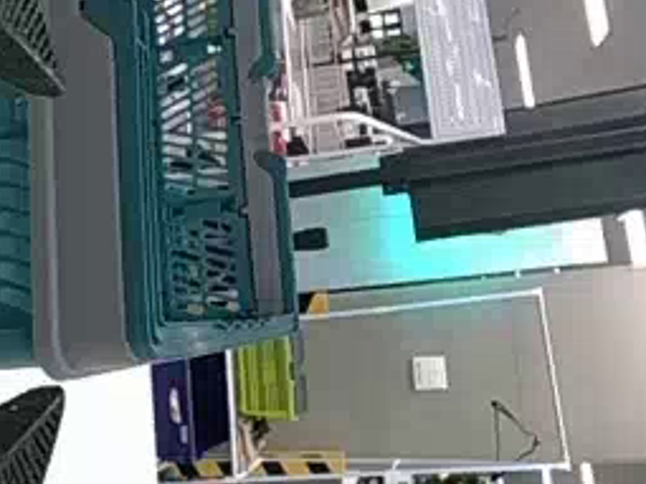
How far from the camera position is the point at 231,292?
1.782ft

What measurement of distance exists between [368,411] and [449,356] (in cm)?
38.9

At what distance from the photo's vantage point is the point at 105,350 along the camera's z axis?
24.2 centimetres

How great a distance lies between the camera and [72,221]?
250 millimetres

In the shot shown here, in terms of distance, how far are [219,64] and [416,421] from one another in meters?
1.888

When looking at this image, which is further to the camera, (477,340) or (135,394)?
(477,340)

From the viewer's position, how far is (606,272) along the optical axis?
83.27 inches

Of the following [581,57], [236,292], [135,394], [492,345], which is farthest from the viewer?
[581,57]

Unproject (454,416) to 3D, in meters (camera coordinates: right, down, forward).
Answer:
(0.500, 0.670, 2.145)

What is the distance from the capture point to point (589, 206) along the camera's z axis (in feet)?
5.050

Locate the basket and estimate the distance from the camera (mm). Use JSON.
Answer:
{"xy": [77, 191], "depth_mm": 251}

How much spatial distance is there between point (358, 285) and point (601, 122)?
1123mm

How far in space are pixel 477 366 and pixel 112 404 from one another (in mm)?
1762

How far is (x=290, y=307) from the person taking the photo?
1.729ft

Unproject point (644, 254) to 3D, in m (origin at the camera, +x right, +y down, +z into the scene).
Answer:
(2.035, 0.080, 3.615)

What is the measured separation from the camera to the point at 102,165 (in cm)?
25.1

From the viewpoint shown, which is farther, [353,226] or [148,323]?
[353,226]

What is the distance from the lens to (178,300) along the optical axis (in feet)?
1.781
